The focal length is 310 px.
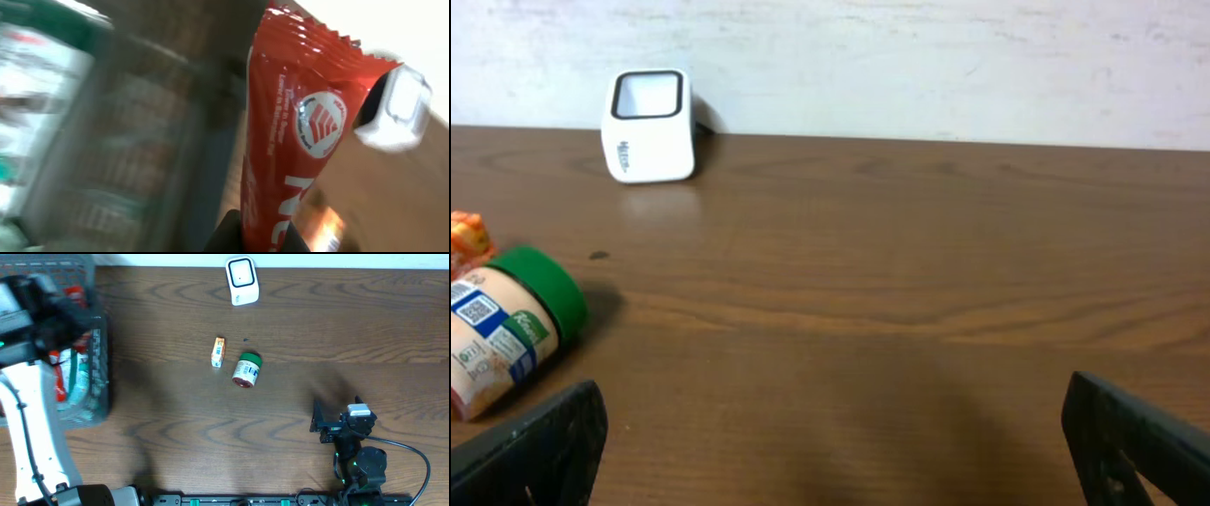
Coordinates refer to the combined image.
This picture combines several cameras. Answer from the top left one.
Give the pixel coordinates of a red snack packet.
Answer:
[294,144]

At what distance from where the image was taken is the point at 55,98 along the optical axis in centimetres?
33.8

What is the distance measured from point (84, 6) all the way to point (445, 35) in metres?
0.482

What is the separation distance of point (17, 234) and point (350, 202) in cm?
43.4

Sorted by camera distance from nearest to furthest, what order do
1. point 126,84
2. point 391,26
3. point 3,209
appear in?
point 3,209 < point 126,84 < point 391,26

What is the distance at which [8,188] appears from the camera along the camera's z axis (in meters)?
0.312

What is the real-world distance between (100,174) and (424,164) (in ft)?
1.893

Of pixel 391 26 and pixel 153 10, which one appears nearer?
pixel 153 10

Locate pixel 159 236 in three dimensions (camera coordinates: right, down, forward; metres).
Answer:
(-0.072, 0.125, 0.367)

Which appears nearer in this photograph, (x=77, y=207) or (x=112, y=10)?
(x=77, y=207)

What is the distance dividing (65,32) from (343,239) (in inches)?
18.44

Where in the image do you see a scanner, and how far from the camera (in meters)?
(395, 111), 0.462 meters

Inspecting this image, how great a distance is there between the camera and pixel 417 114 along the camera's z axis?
0.477 meters

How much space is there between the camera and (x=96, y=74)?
1.181ft

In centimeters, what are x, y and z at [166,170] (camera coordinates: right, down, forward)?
(-6.7, 5.2, 37.9)

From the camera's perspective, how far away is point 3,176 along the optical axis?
31.1 cm

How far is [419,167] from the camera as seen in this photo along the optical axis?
1.899ft

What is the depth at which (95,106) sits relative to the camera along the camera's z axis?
1.168 ft

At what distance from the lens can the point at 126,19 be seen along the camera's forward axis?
0.382 m
